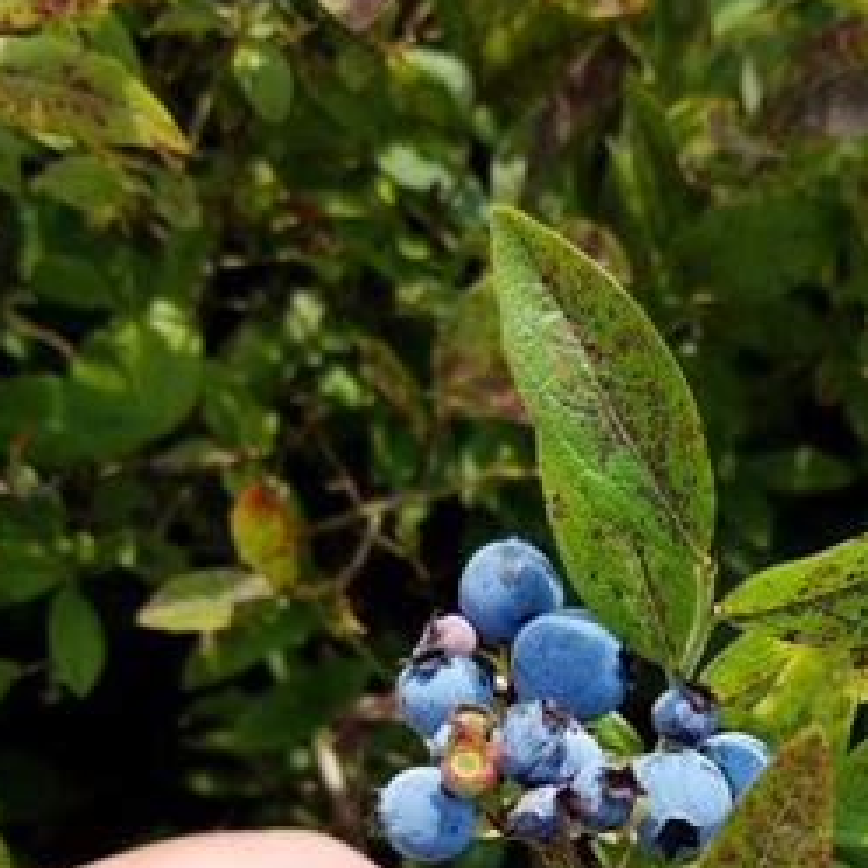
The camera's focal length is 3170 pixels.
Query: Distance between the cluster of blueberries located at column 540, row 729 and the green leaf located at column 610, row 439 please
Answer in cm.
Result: about 2.5 centimeters
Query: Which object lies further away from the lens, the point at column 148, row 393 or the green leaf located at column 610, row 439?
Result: the point at column 148, row 393
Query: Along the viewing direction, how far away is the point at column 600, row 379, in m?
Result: about 0.253 meters
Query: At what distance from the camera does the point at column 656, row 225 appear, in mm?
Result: about 370 millimeters
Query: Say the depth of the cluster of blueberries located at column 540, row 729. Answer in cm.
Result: about 24.9 centimeters
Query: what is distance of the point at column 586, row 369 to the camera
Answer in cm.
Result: about 25.3 centimeters
